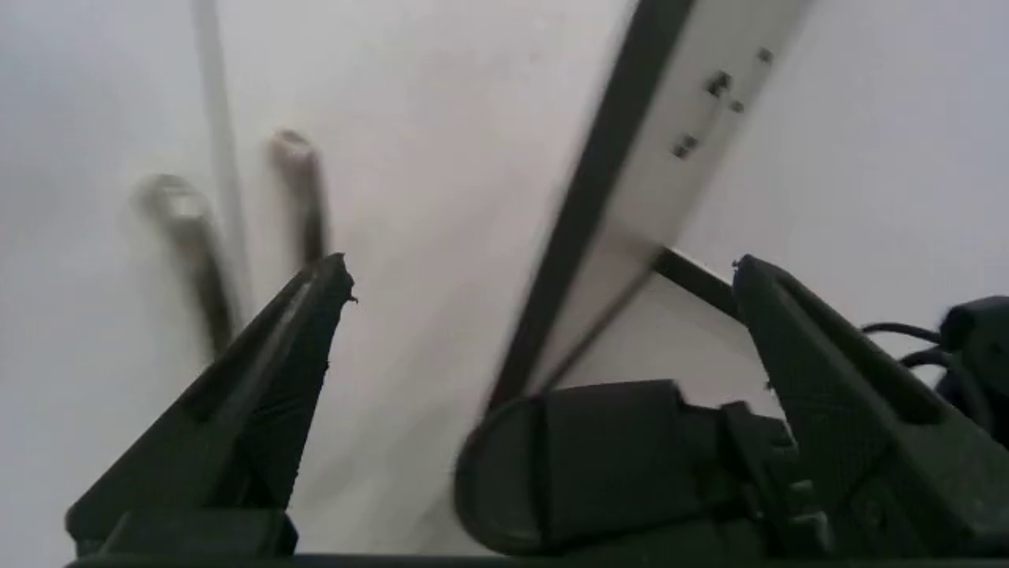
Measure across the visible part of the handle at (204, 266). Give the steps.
Actual span ≈ 7.1 cm
Opposite edges: (162, 175), (231, 324)
Apparent span = √((231 − 162)² + (324 − 175)²) = 164 px
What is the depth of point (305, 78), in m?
0.232
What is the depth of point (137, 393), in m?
0.214
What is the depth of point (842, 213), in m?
1.122
